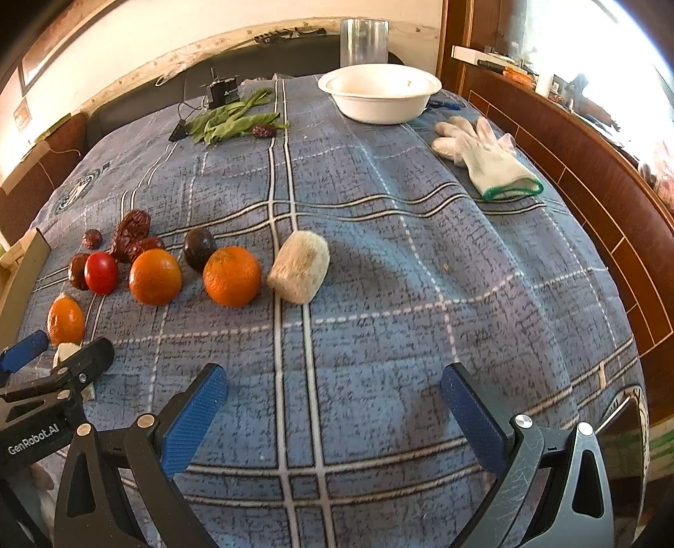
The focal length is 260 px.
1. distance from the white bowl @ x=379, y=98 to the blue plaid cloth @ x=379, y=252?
18.1cm
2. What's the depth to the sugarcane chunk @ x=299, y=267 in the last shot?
11.7cm
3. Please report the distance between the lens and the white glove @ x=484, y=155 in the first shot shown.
18.3cm
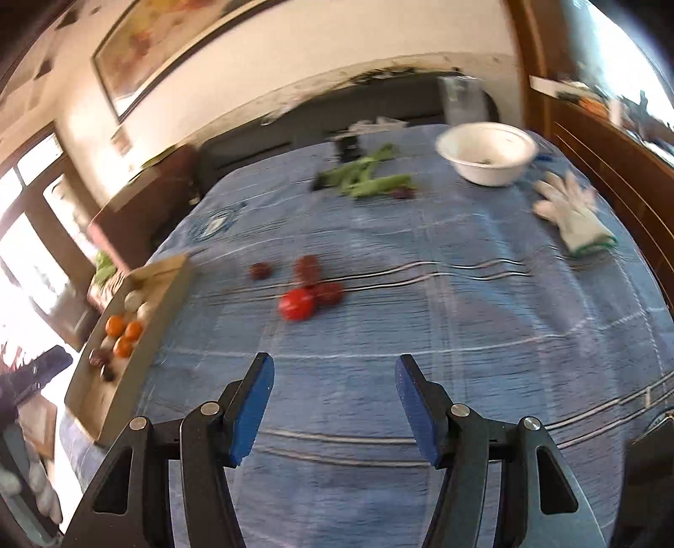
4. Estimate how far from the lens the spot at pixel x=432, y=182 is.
32.9cm
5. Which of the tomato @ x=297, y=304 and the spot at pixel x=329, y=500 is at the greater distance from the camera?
the tomato @ x=297, y=304
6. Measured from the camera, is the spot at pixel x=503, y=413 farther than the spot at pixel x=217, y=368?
no
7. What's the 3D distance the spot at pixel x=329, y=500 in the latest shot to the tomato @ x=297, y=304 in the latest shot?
16.3cm
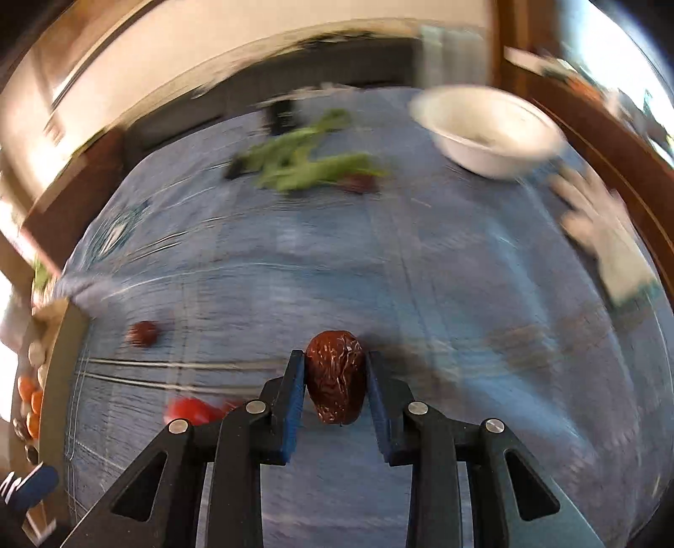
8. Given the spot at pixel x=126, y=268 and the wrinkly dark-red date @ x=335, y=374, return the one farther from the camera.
the spot at pixel x=126, y=268
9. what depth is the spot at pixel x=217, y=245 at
19.4cm
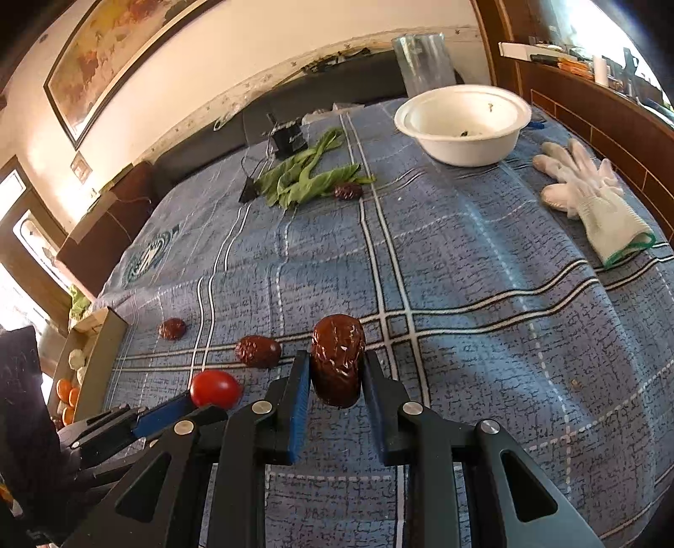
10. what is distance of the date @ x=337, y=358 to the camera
11.0cm
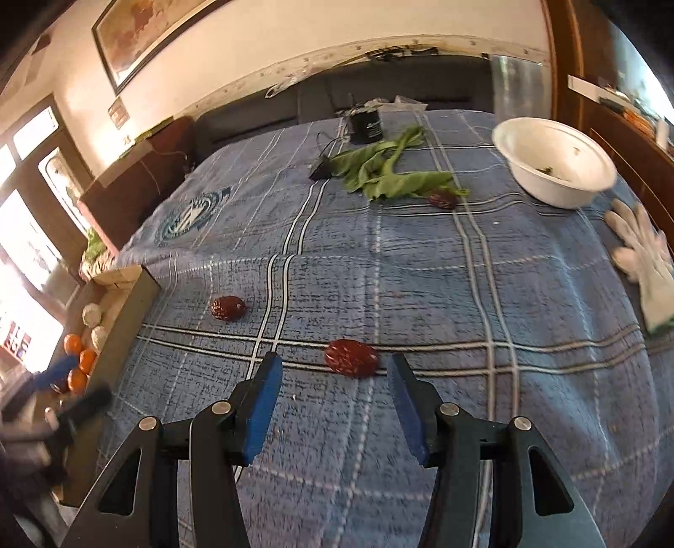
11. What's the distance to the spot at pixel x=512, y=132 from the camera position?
20.1cm
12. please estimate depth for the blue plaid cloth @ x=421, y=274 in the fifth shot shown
17.6cm
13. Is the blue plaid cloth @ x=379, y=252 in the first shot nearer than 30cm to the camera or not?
yes
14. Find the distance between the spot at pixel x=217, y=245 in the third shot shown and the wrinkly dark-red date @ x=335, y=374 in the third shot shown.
14.9cm
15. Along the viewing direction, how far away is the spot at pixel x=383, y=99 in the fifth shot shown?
81.2cm
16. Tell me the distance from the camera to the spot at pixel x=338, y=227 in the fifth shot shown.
22.5cm
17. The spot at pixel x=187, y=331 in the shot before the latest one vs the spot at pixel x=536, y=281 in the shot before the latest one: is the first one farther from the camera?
yes
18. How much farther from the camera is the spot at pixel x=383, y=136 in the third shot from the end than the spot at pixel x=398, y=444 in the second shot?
12.2cm
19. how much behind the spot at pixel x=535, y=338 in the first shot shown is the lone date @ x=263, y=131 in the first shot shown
13.8cm
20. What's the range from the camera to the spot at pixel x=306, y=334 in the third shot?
14.1cm
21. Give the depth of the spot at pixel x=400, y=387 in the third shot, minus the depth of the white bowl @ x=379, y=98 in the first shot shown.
-11.2cm
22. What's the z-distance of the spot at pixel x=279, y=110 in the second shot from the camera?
115.2cm
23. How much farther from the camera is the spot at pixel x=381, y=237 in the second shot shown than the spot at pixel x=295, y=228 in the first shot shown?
12.2cm
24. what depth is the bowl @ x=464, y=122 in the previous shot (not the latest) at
23.0cm
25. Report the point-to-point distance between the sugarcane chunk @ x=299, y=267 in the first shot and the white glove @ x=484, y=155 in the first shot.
20.2cm
